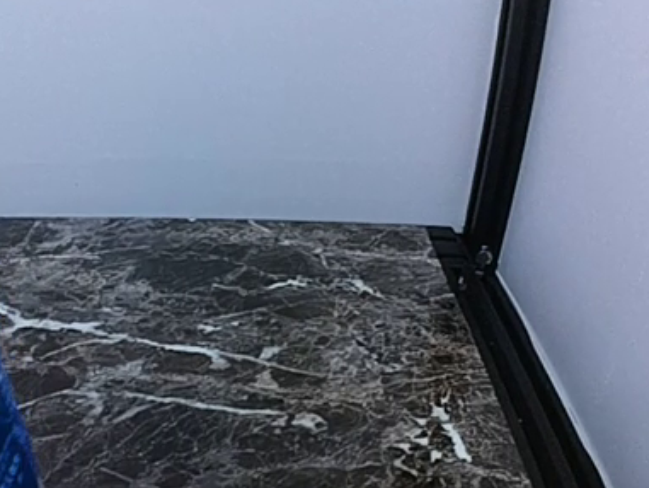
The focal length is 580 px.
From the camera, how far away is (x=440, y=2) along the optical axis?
425 millimetres

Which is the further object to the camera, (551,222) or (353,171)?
(353,171)

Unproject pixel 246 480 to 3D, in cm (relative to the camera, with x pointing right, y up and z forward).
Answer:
(-3.4, -10.4, 24.2)

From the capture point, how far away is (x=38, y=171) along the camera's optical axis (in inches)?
18.07

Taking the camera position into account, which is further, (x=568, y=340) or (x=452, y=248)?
(x=452, y=248)

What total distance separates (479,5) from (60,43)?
0.331 metres

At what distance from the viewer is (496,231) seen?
0.495 m

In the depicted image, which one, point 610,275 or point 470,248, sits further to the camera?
point 470,248

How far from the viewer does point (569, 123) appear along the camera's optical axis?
1.256 feet

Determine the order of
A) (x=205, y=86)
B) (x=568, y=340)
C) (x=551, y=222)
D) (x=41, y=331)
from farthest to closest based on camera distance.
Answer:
(x=205, y=86), (x=551, y=222), (x=568, y=340), (x=41, y=331)

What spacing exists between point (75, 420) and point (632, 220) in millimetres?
321

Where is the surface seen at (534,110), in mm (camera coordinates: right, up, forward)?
(168, 108, 441)

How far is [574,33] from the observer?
37.0 cm

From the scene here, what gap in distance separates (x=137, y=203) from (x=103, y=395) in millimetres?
236

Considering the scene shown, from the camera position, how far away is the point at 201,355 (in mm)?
313

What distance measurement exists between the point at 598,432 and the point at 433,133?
270mm

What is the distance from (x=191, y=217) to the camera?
1.613 ft

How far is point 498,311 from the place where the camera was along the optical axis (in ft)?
1.475

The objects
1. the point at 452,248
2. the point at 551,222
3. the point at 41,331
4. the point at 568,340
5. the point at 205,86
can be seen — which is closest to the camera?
the point at 41,331

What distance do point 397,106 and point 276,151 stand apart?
4.12 inches

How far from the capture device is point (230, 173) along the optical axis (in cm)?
47.7

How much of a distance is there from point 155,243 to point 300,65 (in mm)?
175

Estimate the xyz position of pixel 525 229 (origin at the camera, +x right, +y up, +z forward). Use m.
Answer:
(0.163, 0.013, 0.456)
